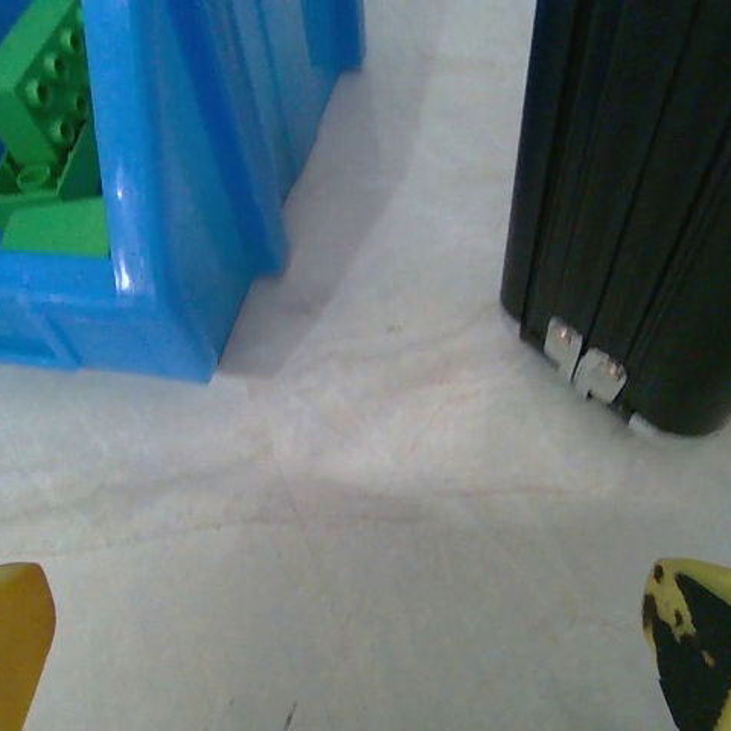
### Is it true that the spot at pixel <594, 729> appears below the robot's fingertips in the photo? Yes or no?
Yes

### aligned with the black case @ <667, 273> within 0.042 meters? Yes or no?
No

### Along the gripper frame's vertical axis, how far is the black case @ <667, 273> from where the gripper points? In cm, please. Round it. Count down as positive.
-4

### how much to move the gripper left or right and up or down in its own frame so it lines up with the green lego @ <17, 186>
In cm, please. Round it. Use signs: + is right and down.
[-13, -3]

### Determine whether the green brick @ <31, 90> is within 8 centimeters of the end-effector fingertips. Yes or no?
No

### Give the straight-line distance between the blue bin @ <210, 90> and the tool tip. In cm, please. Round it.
12

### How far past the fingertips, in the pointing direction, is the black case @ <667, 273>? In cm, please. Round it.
4

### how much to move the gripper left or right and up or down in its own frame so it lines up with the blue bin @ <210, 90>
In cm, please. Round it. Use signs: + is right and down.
[-3, -7]

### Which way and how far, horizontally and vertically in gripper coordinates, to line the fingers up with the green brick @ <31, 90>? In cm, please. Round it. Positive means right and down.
[-11, -7]

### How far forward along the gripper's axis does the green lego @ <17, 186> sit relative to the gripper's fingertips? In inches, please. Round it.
7

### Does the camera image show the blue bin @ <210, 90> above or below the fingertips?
Above

